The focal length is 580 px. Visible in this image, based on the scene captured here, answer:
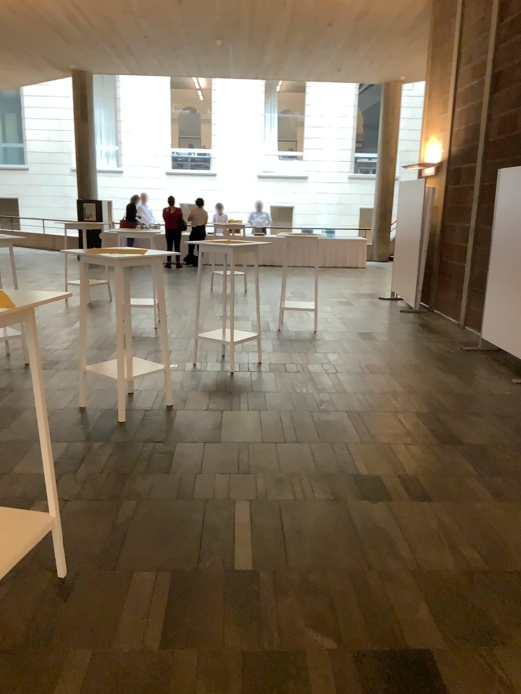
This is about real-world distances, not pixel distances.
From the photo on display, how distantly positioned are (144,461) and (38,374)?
1500 mm

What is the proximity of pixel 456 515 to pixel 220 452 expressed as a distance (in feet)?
4.72

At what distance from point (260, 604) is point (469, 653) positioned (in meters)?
0.77

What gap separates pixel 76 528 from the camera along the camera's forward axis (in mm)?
2754

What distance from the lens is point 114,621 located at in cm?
215

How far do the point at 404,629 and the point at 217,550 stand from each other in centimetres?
87

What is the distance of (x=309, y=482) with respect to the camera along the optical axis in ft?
10.7

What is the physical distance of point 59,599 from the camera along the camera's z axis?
2.26 m

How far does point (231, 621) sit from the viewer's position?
2166mm

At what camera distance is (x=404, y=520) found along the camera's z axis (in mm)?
2893

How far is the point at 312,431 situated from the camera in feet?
13.2

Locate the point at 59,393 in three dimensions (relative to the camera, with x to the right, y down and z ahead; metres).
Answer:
(-1.63, 0.39, 4.67)

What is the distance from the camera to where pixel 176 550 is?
102 inches

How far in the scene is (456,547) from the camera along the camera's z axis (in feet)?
8.79

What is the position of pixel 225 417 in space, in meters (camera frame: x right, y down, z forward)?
(-0.27, 0.53, 4.21)

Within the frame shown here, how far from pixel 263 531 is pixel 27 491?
131 cm

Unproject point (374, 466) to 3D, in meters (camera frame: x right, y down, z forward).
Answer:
(0.68, 0.73, 3.49)
